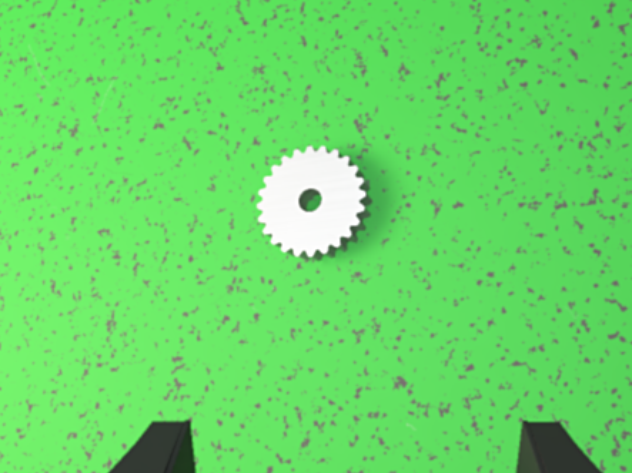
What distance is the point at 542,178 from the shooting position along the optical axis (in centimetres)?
30.4

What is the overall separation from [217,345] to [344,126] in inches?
4.96

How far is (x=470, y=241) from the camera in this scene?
0.309 m

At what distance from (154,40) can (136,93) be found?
3.3 centimetres

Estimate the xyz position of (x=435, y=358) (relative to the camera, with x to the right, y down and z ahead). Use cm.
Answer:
(5.4, 5.5, 30.3)

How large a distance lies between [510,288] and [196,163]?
17.7 centimetres

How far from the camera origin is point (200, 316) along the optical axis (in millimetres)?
347

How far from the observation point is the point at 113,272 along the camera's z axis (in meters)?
0.371

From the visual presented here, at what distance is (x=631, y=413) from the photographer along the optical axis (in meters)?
0.270

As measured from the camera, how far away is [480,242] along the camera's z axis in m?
0.307

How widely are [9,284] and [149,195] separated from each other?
0.095 m

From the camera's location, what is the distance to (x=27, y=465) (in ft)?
1.187

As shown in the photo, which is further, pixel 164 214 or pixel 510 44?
pixel 164 214

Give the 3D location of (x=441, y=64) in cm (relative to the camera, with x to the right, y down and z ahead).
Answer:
(6.2, -8.5, 33.4)

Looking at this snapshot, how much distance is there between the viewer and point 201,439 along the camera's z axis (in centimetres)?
33.2

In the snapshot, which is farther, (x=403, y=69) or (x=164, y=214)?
(x=164, y=214)

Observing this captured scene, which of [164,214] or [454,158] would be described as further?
[164,214]
